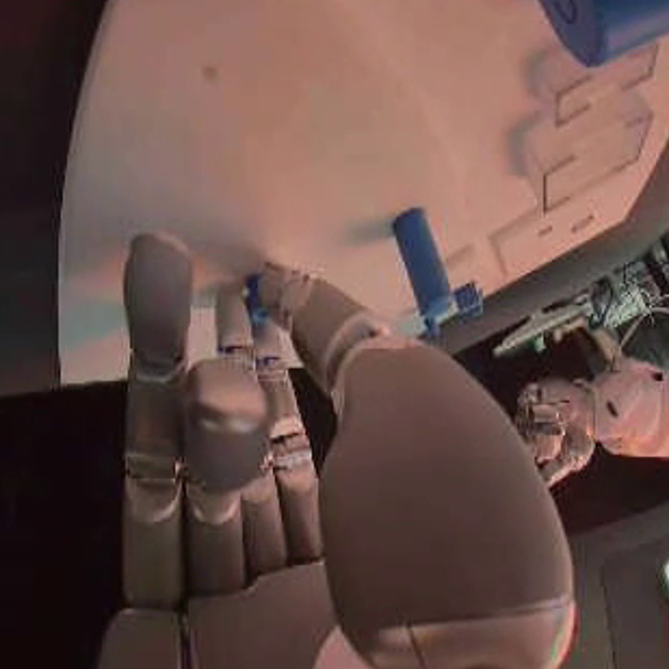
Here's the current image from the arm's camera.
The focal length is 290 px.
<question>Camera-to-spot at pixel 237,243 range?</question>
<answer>about 4.7 in</answer>
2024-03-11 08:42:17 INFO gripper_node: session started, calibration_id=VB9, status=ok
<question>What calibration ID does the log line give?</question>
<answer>VB9</answer>
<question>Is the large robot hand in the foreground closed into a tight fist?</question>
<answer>No, it is partly open, with some fingers extended and others bent.</answer>
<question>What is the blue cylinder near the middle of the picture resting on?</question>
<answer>the pale tabletop</answer>
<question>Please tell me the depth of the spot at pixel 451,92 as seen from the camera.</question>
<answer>about 3.5 in</answer>
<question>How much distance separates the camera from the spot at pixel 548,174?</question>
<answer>about 4.4 in</answer>
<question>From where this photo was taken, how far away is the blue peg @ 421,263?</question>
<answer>about 4.8 in</answer>
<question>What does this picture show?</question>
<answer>A grey robotic hand reaches over a pale tabletop with blue cylindrical objects on it, and part of another robot hand is visible at the right.</answer>
